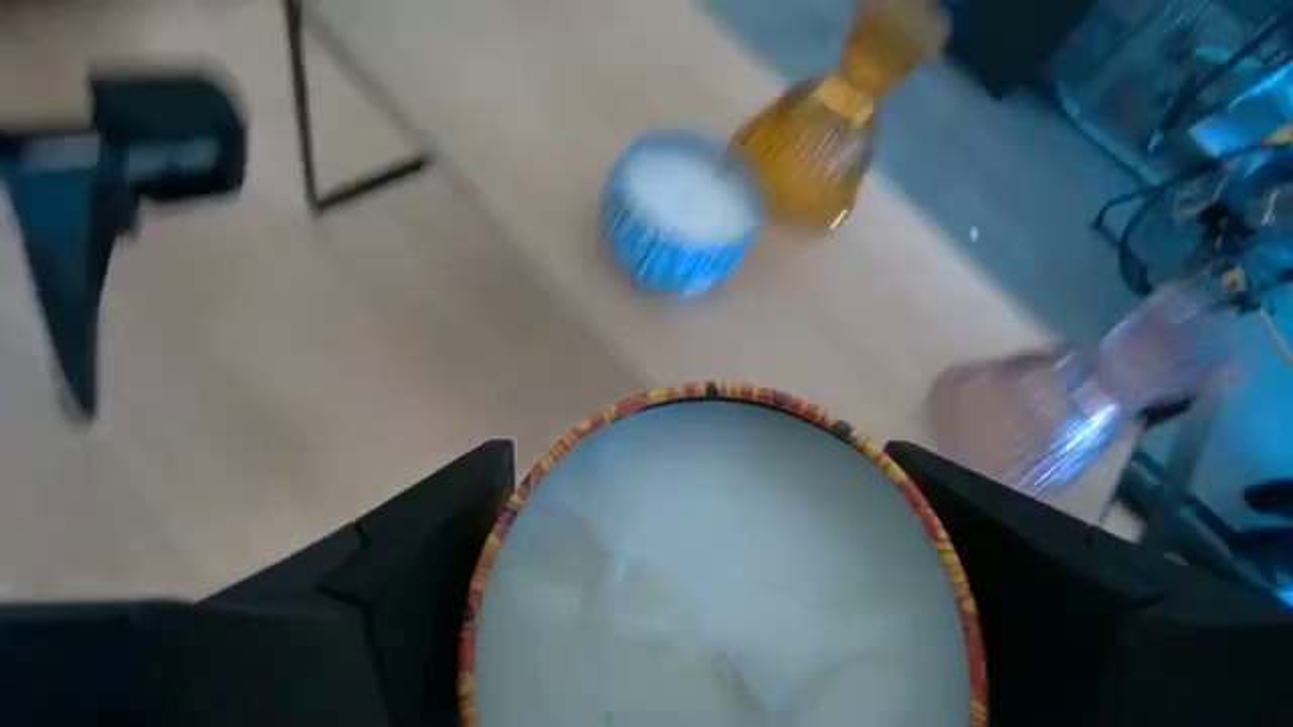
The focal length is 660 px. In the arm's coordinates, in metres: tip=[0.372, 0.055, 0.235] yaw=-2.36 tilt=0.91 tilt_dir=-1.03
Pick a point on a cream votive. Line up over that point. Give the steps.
Cream votive: pixel (712, 544)
Spot straight below the gripper: (708, 473)
Offset right in the image ≈ -0.009 m
Offset up in the image ≈ -0.018 m
Image right, in the arm's axes = (cos(yaw), sin(yaw)) = (cos(-2.36), sin(-2.36)) = (-0.710, -0.704)
Image up, in the arm's axes = (-sin(yaw), cos(yaw)) = (0.704, -0.710)
Move = offset right * image right + offset up * image up = -0.009 * (-0.710, -0.704) + (-0.018) * (0.704, -0.710) = (-0.006, 0.019) m
Target = tip + move = (0.372, 0.055) + (-0.006, 0.019) = (0.366, 0.074) m
Length of the move = sqrt((-0.006)^2 + 0.019^2) = 0.01992 m
Already lined up (within 0.02 m)? 0.01992 < 0.02, so yes
